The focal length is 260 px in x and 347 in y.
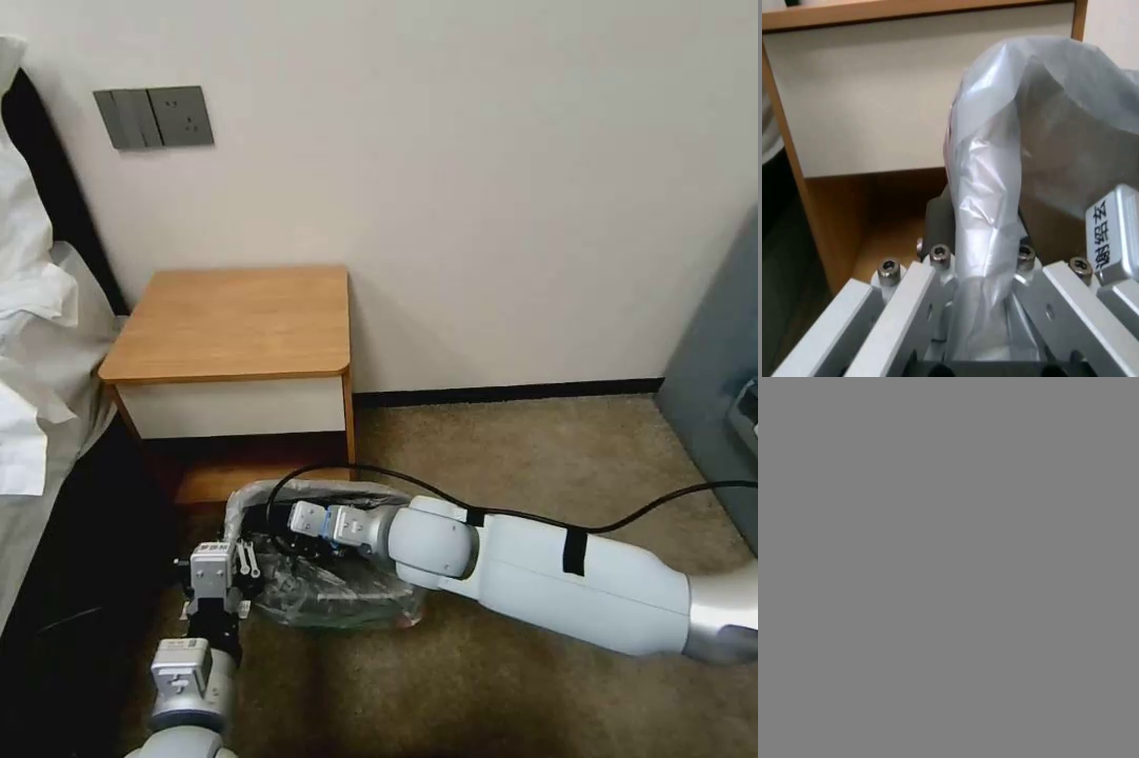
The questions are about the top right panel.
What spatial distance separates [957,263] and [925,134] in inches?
9.75

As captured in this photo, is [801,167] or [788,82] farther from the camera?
[801,167]

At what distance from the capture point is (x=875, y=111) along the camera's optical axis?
0.322 meters

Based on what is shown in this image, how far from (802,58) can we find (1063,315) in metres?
0.334

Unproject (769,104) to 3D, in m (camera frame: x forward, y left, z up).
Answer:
(0.399, 0.290, 0.101)

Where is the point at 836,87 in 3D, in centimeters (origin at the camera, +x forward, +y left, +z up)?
(30.9, 14.0, 9.3)

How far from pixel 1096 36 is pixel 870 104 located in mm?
550

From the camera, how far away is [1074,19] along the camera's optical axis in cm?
28.4

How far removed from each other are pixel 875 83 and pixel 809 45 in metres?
0.080

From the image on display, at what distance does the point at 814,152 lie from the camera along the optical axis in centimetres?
34.4

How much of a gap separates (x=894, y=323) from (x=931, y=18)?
0.878 ft

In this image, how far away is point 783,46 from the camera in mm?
289

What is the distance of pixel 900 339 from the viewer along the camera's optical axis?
0.217 ft

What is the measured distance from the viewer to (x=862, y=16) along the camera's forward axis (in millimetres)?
264

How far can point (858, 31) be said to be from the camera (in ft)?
0.926

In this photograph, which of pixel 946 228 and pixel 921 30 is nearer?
pixel 946 228

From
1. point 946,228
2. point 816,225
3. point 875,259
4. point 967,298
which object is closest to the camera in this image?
point 967,298

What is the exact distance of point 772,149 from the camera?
386mm

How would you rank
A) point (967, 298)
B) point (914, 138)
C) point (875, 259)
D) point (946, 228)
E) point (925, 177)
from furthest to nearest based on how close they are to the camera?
point (925, 177) > point (875, 259) > point (914, 138) > point (946, 228) > point (967, 298)

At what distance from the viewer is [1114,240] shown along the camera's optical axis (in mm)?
118

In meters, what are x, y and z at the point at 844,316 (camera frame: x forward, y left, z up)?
(0.076, 0.032, -0.029)

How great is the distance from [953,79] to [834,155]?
0.179m
